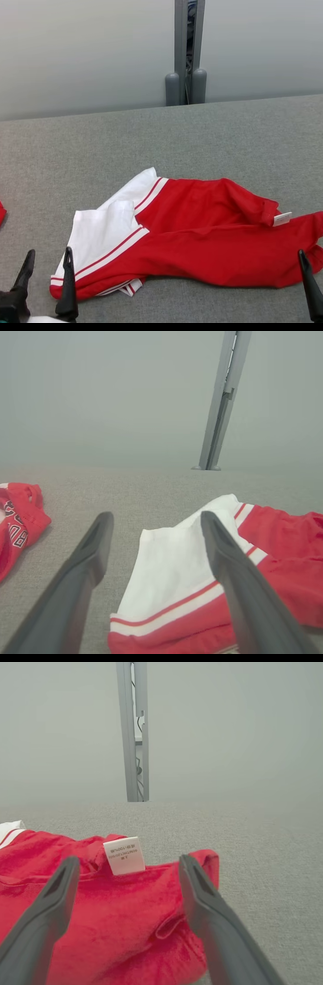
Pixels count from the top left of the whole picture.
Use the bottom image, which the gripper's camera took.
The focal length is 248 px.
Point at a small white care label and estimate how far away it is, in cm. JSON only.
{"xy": [124, 856], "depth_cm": 17.5}
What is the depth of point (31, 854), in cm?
29.7
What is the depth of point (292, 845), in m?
0.30
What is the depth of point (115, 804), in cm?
45.9
